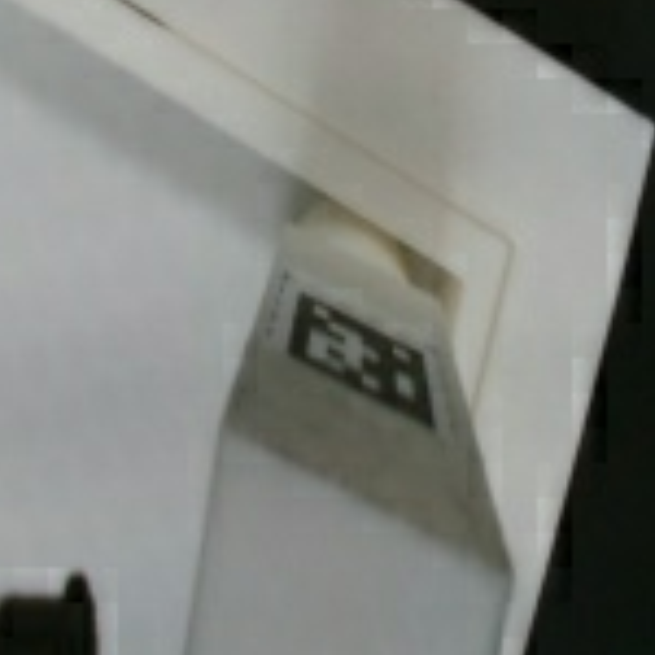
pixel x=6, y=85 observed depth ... 6.0 inches
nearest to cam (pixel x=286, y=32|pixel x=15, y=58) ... pixel x=286, y=32
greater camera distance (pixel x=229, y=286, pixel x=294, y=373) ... pixel x=229, y=286
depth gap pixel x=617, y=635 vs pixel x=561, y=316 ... 1.6 inches
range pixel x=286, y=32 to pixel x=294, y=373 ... 2.1 inches
